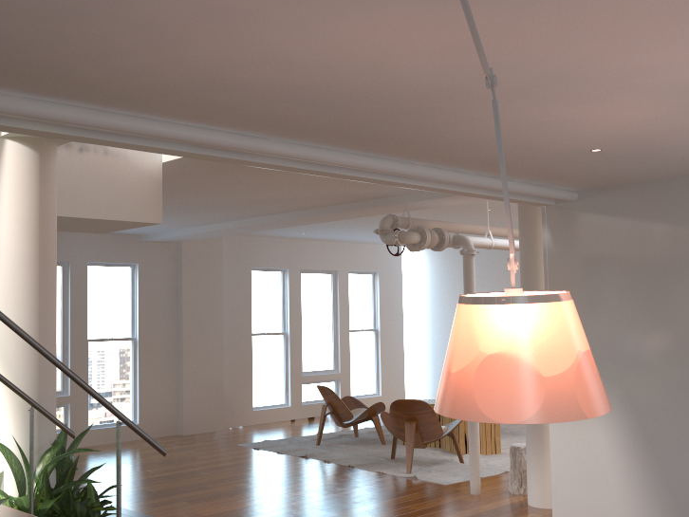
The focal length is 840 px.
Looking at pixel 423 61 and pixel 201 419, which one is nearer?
pixel 423 61

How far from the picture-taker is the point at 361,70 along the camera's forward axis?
103 inches

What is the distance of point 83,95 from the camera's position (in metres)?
2.82

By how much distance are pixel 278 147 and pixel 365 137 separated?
374mm

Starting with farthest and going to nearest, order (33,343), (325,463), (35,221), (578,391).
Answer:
1. (325,463)
2. (35,221)
3. (33,343)
4. (578,391)

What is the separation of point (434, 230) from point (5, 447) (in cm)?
429

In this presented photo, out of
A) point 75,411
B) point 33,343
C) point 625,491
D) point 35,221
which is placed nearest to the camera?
point 33,343

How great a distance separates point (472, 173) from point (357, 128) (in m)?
1.32

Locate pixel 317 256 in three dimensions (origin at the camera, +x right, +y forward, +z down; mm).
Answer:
(-437, 13540, -31)

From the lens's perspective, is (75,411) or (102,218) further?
(75,411)

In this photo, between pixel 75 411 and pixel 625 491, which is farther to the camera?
pixel 75 411

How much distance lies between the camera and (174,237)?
35.3ft

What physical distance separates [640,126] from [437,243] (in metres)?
4.01

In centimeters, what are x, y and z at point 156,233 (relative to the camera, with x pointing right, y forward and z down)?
(-245, 1090, -32)

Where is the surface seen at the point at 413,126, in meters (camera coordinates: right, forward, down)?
(0.28, 3.41, -0.53)

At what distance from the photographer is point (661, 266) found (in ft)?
16.1

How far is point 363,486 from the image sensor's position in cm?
784

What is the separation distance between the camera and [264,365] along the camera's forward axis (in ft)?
41.7

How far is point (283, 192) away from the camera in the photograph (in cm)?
755

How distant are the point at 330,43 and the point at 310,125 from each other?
102 cm

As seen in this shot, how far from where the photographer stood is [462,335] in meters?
1.69

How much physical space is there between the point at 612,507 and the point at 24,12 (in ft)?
14.4

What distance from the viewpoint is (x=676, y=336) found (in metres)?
4.83
